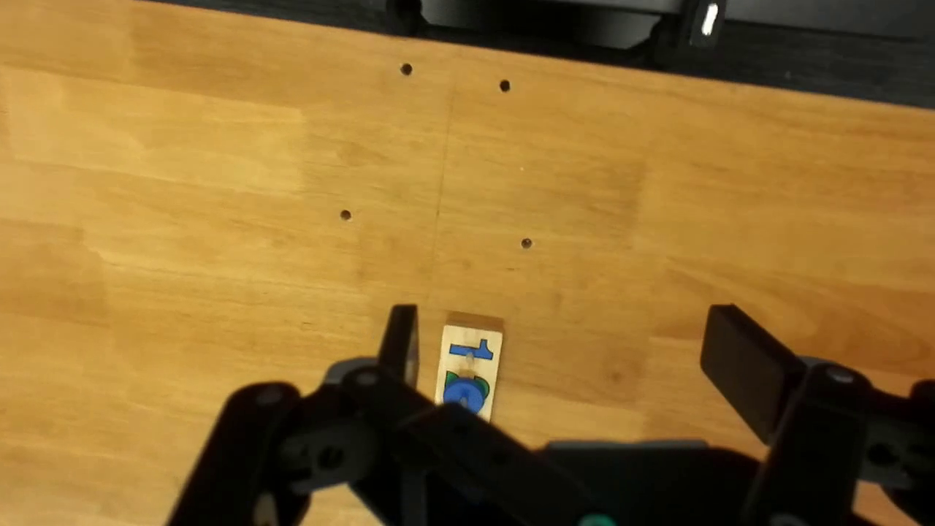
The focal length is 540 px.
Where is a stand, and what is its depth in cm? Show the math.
Position in the image: (447, 351)
Opposite edges: (439, 361), (497, 370)
Size in the image = sqrt((497 - 439)**2 + (370 - 361)**2) = 59 px
Physical size ~ 5.2 cm
Distance = focal length * physical size / size in the image = 540 * 5.2 / 59 = 47.6 cm
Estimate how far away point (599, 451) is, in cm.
9.6
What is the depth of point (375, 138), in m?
0.440
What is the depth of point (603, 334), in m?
0.468
